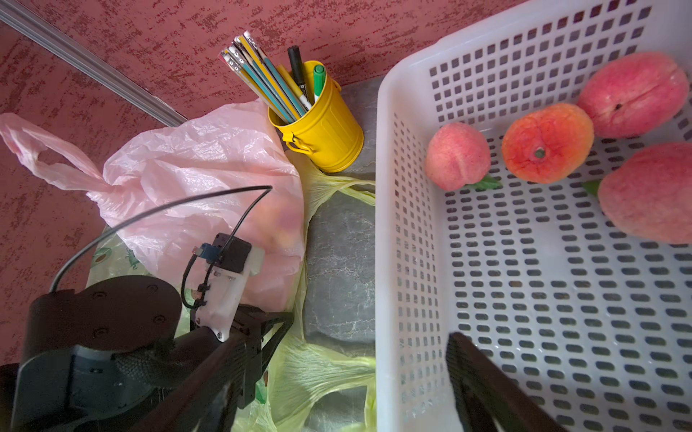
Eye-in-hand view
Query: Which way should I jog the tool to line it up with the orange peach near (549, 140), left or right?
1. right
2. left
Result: 1.
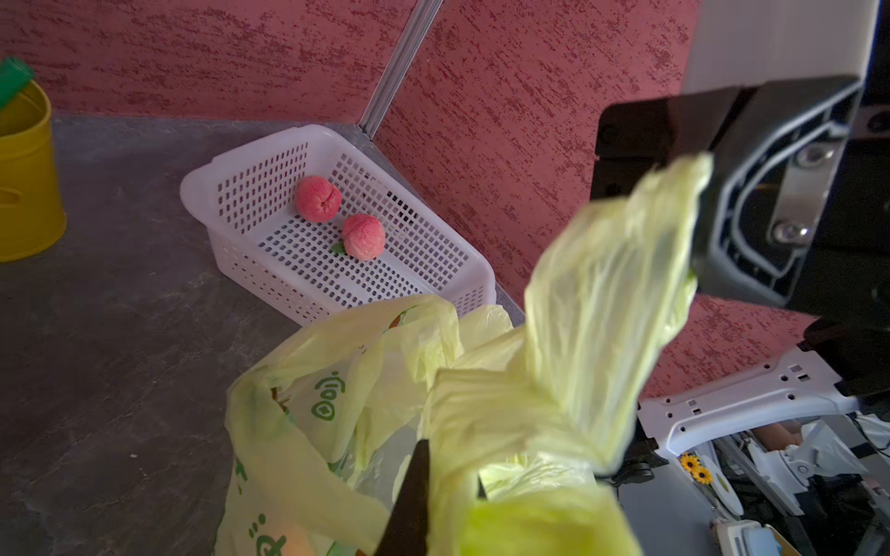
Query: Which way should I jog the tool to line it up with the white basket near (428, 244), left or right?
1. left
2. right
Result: 1.
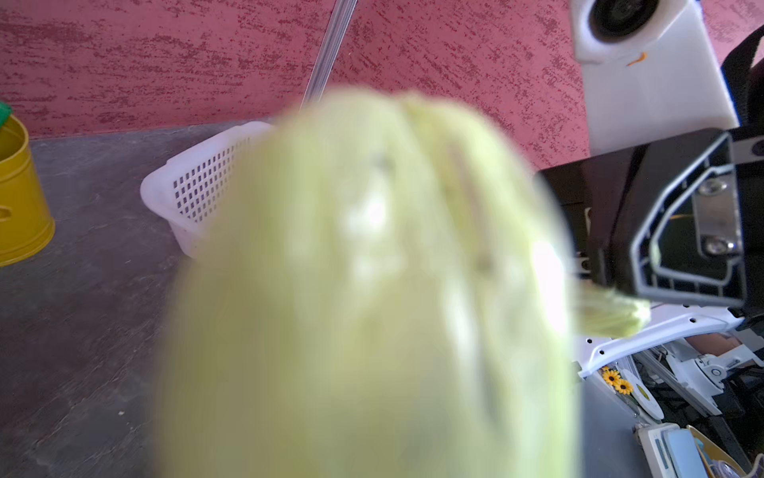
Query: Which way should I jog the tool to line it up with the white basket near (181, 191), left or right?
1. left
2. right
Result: 1.
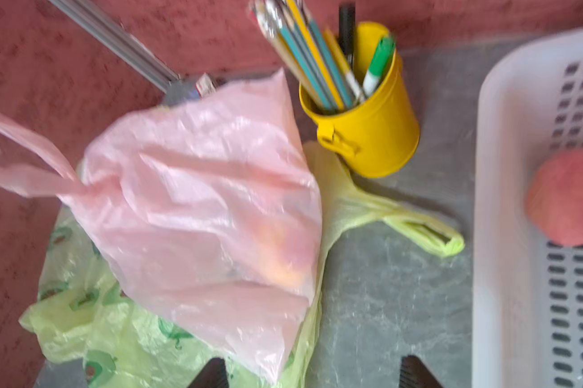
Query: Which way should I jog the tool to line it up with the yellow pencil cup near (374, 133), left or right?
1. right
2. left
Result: 1.
